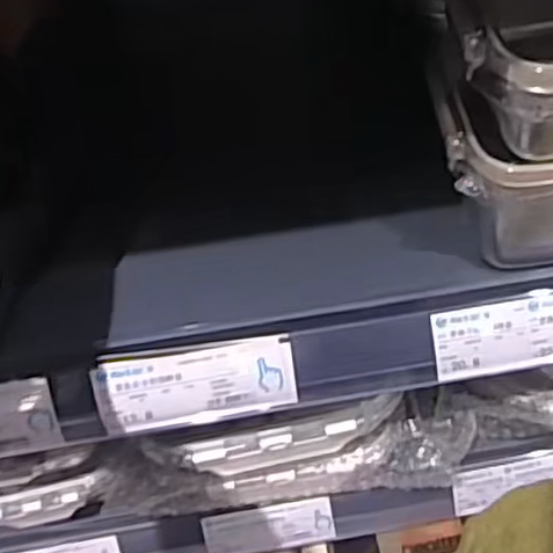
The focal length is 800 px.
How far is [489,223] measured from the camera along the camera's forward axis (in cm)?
39.4

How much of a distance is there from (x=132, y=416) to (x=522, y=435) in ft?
0.992

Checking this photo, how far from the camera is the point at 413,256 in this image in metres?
0.433

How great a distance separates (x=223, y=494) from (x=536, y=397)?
0.223m

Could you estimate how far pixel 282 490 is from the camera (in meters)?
0.552

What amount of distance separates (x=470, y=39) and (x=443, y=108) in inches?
2.58

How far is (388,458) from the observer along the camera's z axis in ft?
1.785

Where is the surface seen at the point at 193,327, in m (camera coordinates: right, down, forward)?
(-0.042, 0.027, 0.432)

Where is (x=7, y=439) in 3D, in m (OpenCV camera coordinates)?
(-0.133, 0.083, 0.430)

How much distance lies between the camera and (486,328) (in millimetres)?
410

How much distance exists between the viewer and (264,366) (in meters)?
0.416

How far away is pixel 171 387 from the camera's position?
1.375 ft

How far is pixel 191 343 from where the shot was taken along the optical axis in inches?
16.70

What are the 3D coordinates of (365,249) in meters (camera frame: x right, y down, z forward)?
(0.051, -0.015, 0.446)

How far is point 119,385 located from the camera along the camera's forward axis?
0.420m
